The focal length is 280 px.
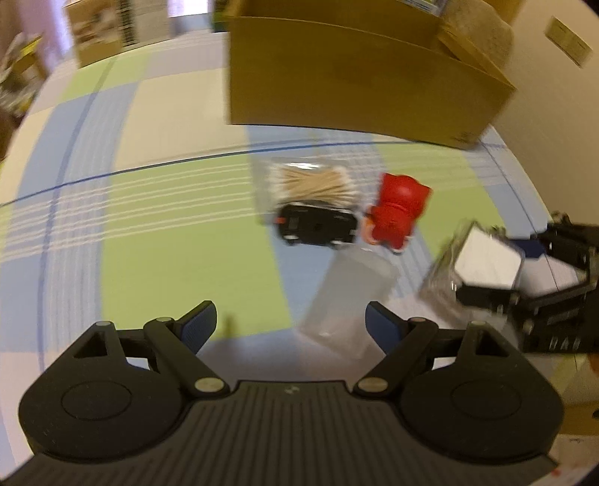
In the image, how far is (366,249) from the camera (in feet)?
0.773

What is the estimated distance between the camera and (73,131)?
0.250m

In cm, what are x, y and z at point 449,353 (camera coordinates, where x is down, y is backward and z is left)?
(4.1, -8.2, -5.6)

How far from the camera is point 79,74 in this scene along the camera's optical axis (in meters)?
0.300

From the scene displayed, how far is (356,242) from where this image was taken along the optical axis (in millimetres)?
237

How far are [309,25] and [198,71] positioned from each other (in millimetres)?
209

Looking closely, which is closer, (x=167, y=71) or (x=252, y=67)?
(x=252, y=67)

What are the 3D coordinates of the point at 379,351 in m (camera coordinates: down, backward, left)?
(0.088, -0.196, -0.067)

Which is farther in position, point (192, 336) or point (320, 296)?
point (320, 296)

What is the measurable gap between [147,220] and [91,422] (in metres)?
0.205

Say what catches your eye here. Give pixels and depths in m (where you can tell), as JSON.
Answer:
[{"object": "clear plastic container", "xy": [351, 303]}, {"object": "open cardboard box", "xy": [355, 82], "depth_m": 0.236}, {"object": "black toy car", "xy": [318, 224], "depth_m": 0.218}]

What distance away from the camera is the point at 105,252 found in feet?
0.649

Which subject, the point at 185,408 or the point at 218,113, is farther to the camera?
the point at 218,113

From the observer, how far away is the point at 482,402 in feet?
0.147

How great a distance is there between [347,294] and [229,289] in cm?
9.2

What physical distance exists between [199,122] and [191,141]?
31 millimetres

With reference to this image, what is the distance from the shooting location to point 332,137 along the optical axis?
293 millimetres

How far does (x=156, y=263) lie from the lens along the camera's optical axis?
0.665 feet
